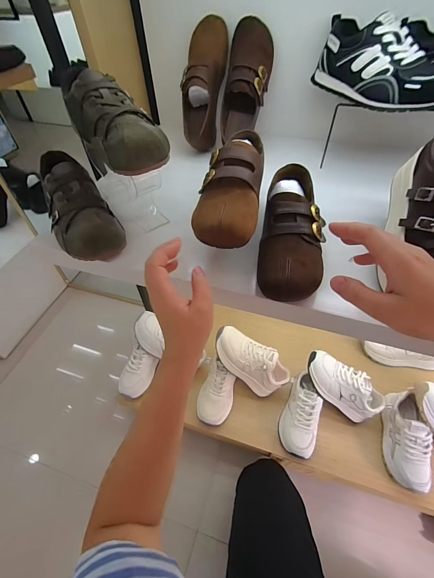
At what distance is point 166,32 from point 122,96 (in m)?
0.42

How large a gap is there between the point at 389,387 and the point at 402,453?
0.633ft

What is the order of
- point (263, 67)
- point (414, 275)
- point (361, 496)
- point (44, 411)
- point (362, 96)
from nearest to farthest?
point (414, 275), point (362, 96), point (263, 67), point (361, 496), point (44, 411)

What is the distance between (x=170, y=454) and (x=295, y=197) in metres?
0.37

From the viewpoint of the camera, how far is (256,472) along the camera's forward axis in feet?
2.43

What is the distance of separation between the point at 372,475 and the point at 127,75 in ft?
3.68

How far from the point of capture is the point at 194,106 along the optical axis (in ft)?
2.04

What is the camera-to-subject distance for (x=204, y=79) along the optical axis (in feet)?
1.84

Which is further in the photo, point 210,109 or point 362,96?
point 210,109

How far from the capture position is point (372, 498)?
0.78 metres

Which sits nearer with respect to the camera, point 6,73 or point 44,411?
point 6,73

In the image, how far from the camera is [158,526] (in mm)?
328

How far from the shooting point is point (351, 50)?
0.48 meters

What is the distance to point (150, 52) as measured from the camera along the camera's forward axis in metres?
0.67

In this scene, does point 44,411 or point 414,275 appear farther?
point 44,411

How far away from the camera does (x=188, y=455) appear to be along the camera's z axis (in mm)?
852

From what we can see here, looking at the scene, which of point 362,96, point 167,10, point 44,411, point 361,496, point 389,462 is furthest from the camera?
point 44,411

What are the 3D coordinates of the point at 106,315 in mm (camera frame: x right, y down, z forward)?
(-720, 176, 1891)

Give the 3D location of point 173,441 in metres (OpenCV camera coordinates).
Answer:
(-0.053, 0.183, 0.348)

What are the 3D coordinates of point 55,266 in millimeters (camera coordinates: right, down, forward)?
(-670, -93, 1202)

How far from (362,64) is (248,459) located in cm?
93.6

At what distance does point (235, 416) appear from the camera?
825 millimetres

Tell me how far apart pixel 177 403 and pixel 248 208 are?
0.819 feet
